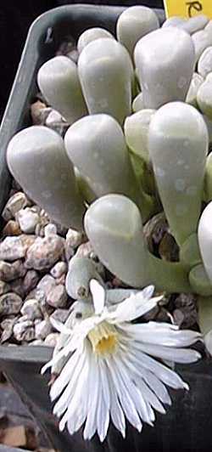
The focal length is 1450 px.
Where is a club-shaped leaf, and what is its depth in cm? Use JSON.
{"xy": [179, 163], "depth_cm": 23.4}
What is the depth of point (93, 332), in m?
0.23
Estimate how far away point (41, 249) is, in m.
0.29
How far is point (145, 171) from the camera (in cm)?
26.7
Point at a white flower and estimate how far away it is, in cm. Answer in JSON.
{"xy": [116, 364], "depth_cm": 23.8}
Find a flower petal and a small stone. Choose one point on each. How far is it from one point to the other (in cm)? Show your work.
Flower petal: pixel (92, 401), depth ~ 23.8 cm
Small stone: pixel (44, 252), depth ~ 29.3 cm
Offset across the image ~ 2.6 cm
Depth offset = 29.3 - 23.8 = 5.5 cm
Straight-line distance = sqrt(offset across the image**2 + depth offset**2) = sqrt(2.6**2 + 5.5**2) = 6.1 cm
